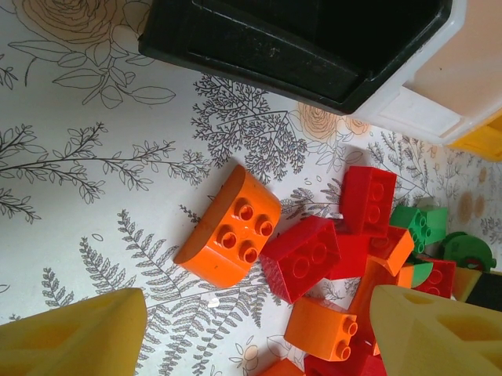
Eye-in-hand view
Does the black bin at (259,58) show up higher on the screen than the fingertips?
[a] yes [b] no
a
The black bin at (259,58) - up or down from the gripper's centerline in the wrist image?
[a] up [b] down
a
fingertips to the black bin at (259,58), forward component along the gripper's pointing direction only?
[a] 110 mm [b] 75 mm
b
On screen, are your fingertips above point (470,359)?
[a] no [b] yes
b
